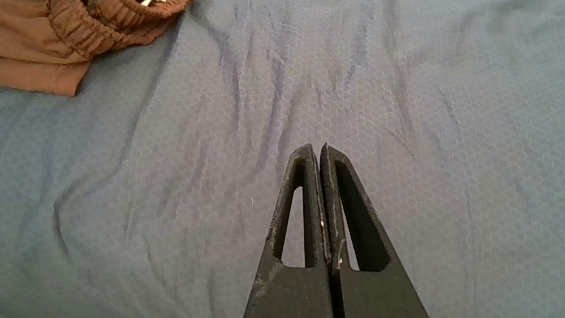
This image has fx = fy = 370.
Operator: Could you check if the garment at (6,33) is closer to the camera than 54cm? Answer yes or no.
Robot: Yes.
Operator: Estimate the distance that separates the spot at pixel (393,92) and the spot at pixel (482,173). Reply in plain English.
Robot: The real-world distance between the spot at pixel (393,92) and the spot at pixel (482,173) is approximately 9.2cm.
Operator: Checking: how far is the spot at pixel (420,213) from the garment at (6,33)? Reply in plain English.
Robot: The straight-line distance between the spot at pixel (420,213) and the garment at (6,33) is 37.5cm.
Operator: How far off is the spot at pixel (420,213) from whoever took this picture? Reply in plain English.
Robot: Seen from the camera, the spot at pixel (420,213) lies at a depth of 24.4cm.
